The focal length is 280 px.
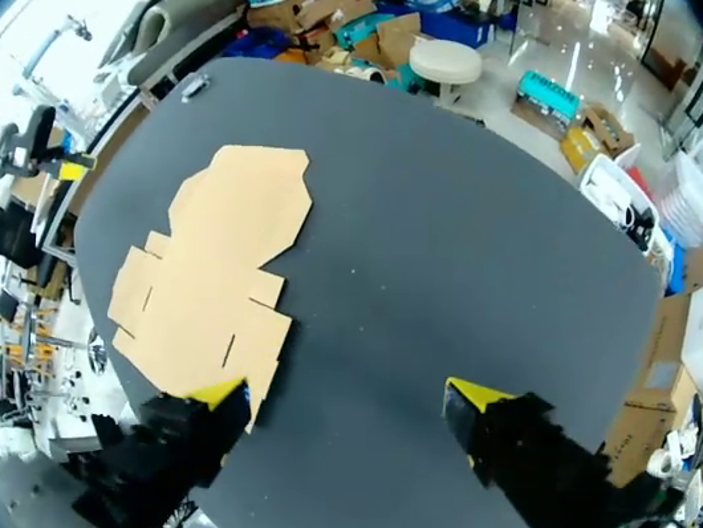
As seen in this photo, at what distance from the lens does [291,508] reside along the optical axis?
228mm

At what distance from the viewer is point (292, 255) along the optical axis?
326mm

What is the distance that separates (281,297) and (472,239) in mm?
228

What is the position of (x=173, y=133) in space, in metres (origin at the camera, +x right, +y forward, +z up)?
(-0.408, 0.494, 0.308)

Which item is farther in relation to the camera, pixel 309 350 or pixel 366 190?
pixel 366 190

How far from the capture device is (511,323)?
0.841 ft

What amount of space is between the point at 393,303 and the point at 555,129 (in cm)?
156.4

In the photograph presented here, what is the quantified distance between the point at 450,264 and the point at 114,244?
2.008ft

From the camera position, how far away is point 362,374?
0.27 metres

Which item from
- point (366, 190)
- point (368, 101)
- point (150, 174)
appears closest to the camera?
point (366, 190)

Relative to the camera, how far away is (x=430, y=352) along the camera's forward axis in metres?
0.26

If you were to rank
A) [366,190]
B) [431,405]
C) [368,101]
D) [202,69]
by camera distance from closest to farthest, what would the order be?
[431,405]
[366,190]
[368,101]
[202,69]

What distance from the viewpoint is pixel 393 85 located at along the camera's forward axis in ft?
3.84

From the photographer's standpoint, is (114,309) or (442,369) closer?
(442,369)

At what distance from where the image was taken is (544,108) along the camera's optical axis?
1053 millimetres

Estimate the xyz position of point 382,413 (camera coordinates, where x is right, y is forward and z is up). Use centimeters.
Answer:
(3.2, 25.2, -15.1)

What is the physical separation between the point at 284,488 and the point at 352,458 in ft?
0.32

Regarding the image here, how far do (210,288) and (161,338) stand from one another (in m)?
0.12

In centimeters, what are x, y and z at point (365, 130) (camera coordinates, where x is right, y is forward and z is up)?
(2.1, 37.3, 19.5)

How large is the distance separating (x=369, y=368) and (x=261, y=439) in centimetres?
15.4

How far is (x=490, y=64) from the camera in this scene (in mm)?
1429

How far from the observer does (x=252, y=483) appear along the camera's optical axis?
9.62 inches

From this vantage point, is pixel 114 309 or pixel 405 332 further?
pixel 114 309
